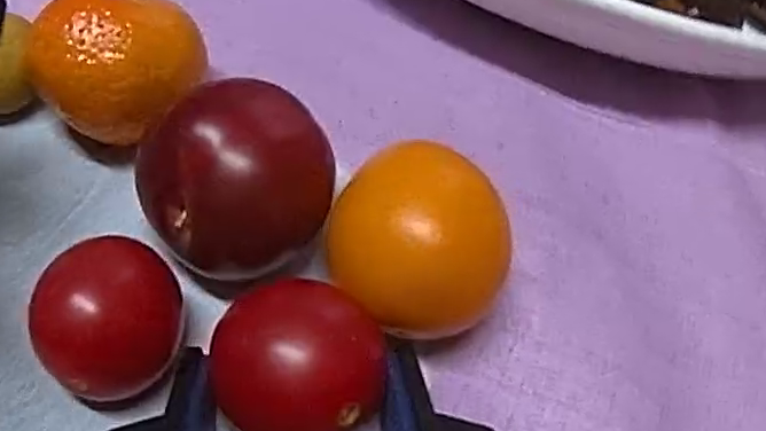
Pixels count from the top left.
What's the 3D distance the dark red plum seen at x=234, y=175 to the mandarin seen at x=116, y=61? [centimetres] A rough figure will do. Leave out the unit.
4
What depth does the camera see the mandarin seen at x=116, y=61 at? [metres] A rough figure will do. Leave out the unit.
0.15
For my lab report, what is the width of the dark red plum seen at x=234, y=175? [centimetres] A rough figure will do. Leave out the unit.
4
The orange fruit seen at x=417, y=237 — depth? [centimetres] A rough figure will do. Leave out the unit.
12
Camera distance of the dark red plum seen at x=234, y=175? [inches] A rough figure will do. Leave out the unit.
5
